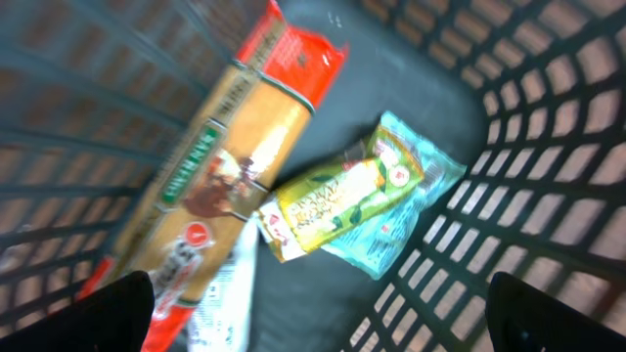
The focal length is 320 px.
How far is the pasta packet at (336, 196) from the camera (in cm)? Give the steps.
True span ~ 14.2 cm
Edge pixels: (269, 243), (411, 145)
Apparent span = sqrt((411 - 269)**2 + (243 - 145)**2) = 173 px
Distance from the camera = focal length * true span / apparent span = 320 * 14.2 / 173 = 26.3 cm
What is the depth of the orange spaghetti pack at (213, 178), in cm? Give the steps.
True span ~ 7.7 cm
Edge pixels: (174, 153), (257, 207)
Apparent span = sqrt((257 - 174)**2 + (207 - 153)**2) = 99 px
Distance from the camera = focal length * true span / apparent span = 320 * 7.7 / 99 = 24.9 cm
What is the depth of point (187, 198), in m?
0.238
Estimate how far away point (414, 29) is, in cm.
26.5
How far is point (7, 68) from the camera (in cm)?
13.6
